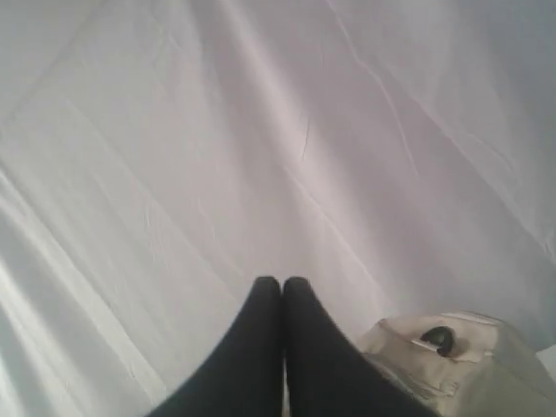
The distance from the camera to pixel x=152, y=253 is 0.953 metres.
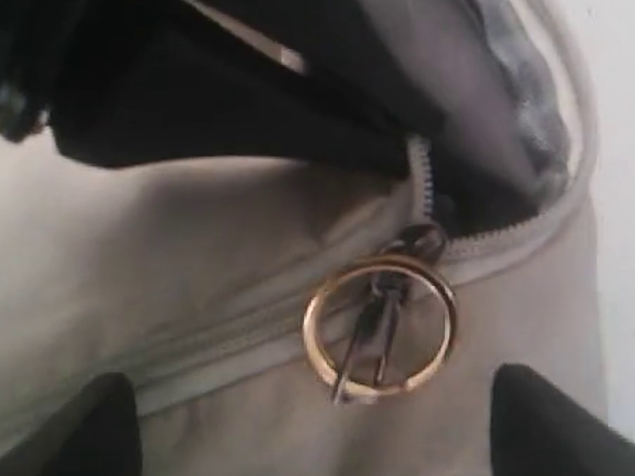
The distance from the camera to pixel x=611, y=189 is 0.408 metres.
